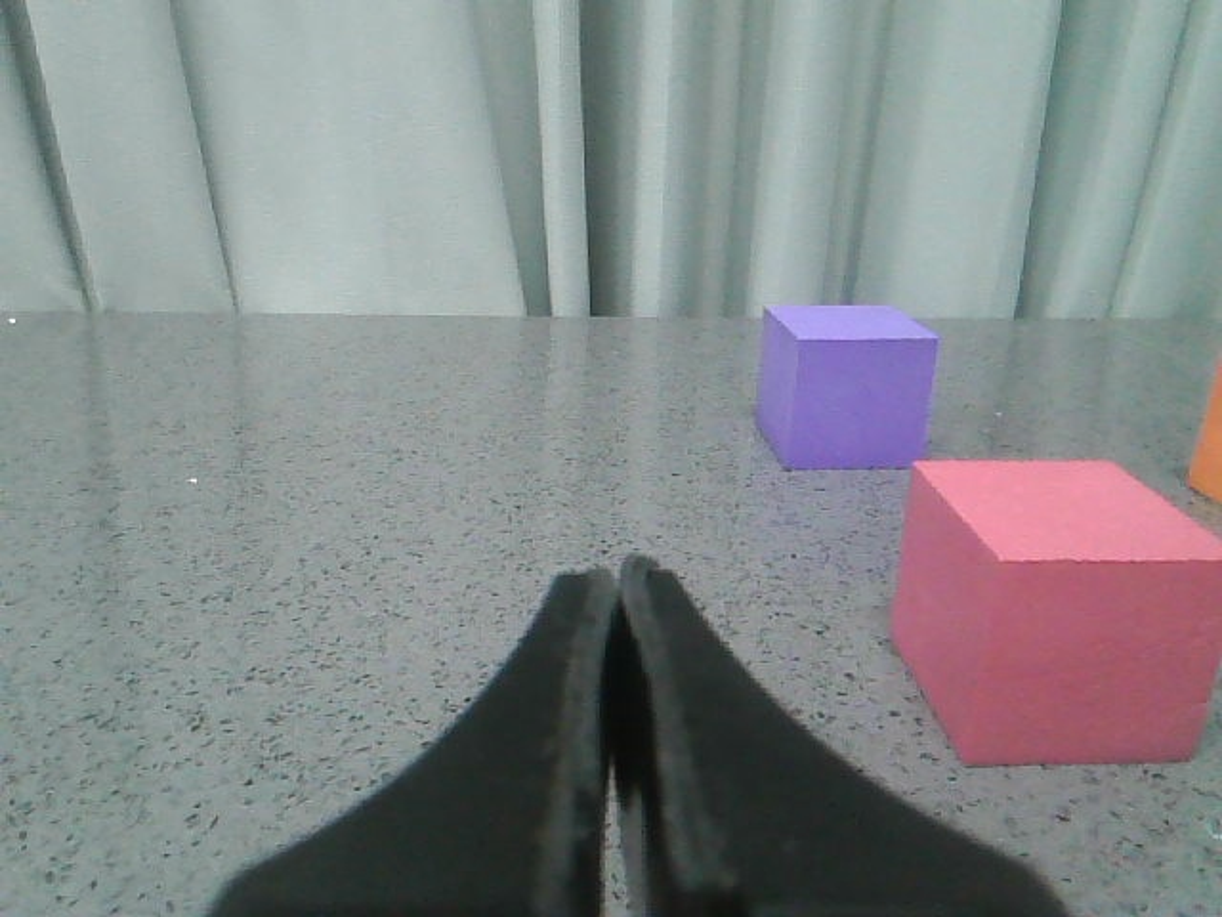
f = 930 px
1. What would you say the width of the purple cube is?
7.9 centimetres.
2. How far does the camera sit from the purple cube?
39.5 centimetres.
